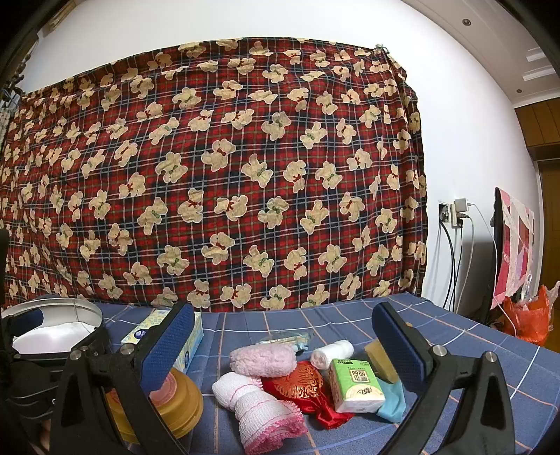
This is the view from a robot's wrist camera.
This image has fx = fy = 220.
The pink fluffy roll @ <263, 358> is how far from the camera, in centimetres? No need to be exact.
Approx. 20 centimetres
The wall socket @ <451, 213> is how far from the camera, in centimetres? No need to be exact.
Approx. 65 centimetres
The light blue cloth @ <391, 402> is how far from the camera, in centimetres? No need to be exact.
Approx. 16 centimetres
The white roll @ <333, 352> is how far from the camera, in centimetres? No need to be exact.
Approx. 26 centimetres
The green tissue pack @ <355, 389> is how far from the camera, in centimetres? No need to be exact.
Approx. 17 centimetres
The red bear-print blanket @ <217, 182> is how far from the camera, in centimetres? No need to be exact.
Approx. 45 centimetres
